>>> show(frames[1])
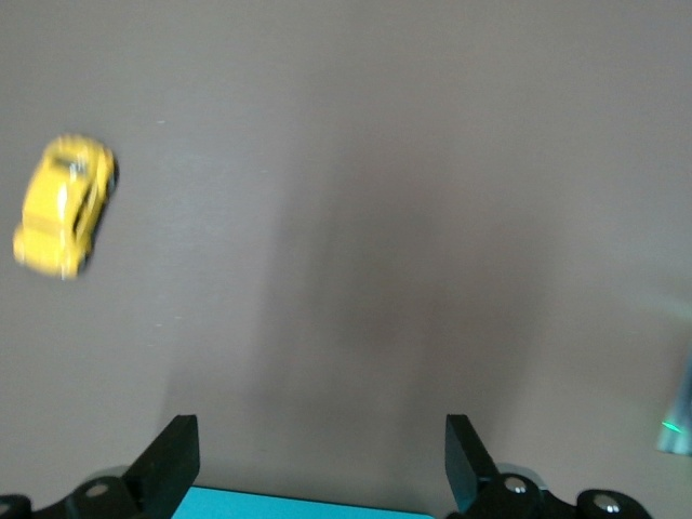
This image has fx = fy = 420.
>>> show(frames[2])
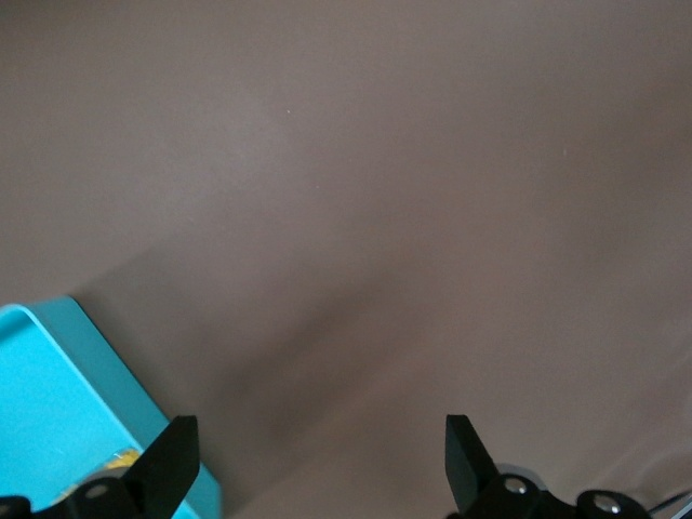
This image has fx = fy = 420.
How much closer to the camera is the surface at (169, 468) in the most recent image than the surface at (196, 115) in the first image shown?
23.1 cm.
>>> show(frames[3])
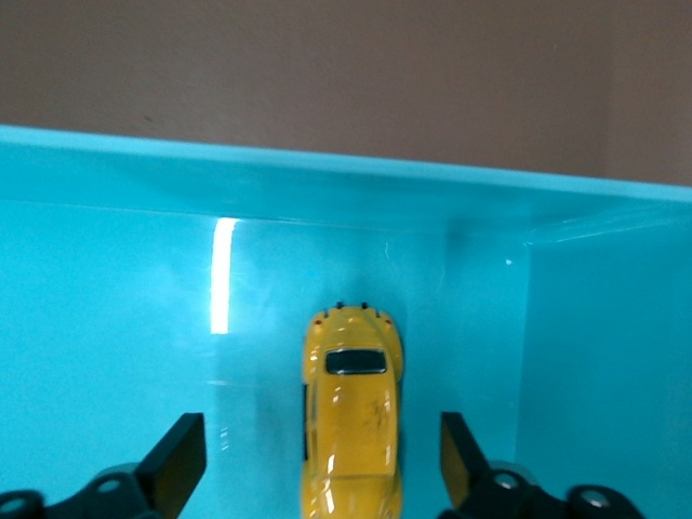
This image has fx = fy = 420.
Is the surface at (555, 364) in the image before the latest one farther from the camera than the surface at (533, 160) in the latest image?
Yes.
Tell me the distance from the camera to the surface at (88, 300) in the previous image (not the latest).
About 47.2 cm.
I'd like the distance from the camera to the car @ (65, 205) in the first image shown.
About 32.2 cm.
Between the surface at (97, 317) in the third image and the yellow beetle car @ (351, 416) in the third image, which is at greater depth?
The surface at (97, 317) in the third image.
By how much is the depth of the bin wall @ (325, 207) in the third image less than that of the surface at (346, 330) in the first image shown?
24.2 cm.
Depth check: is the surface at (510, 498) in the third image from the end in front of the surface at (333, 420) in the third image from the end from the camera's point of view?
Yes.
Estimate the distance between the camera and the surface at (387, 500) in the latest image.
About 18.1 cm.
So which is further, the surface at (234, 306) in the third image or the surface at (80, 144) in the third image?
The surface at (234, 306) in the third image.
